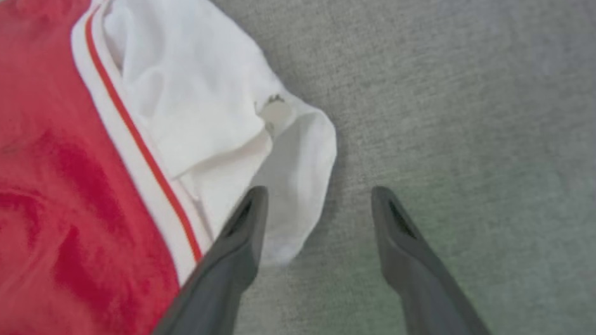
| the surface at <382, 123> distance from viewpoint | 11.3 centimeters |
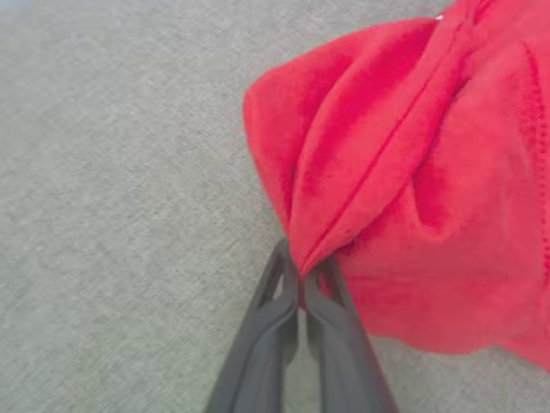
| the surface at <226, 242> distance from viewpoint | 16.5 centimeters |
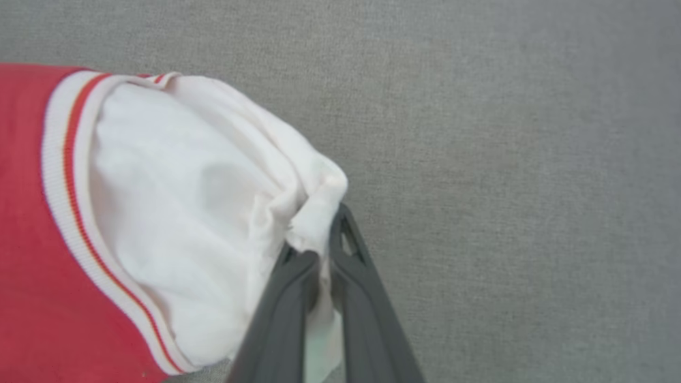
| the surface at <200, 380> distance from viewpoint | 17.7 centimeters |
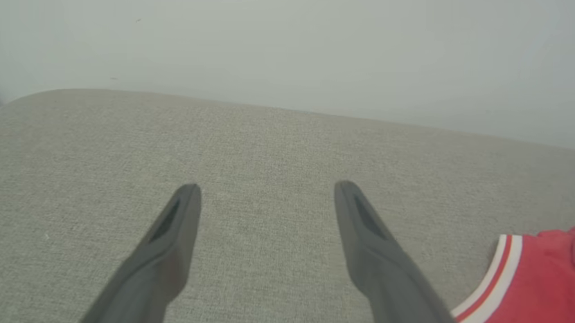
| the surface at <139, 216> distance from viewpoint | 25.1 centimeters |
